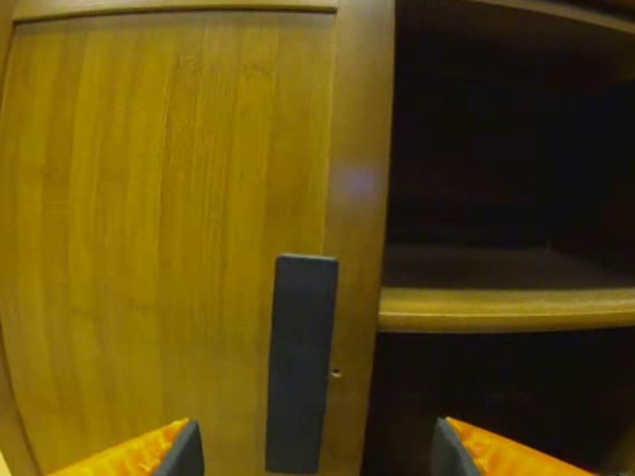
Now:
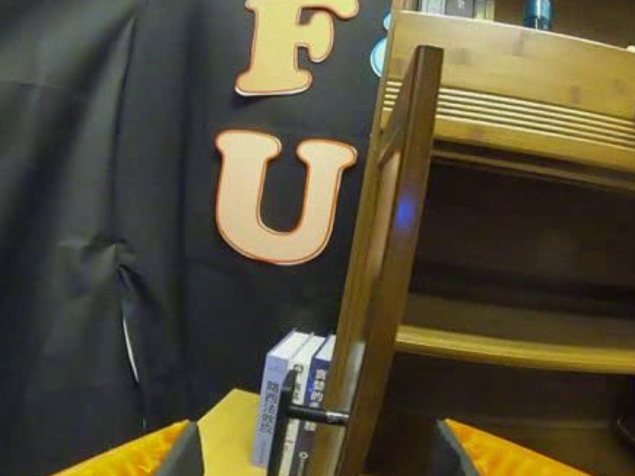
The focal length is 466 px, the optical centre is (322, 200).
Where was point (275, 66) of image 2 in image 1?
hidden
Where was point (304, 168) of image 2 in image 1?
hidden
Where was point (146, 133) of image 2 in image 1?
out of view
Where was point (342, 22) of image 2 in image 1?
out of view
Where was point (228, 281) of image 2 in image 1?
hidden
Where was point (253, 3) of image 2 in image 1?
out of view
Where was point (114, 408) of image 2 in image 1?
out of view
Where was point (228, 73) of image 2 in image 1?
hidden
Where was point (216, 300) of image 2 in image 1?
hidden
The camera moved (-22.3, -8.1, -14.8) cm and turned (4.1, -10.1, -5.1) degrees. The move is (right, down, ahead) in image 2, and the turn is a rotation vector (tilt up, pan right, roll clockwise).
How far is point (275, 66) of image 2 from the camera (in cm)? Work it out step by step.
Same point in image 1: hidden, so can't triangulate
Depth by eye ≈ 98.4 cm
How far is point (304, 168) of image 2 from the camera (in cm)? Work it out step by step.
Same point in image 1: hidden, so can't triangulate
Depth by eye ≈ 96.6 cm
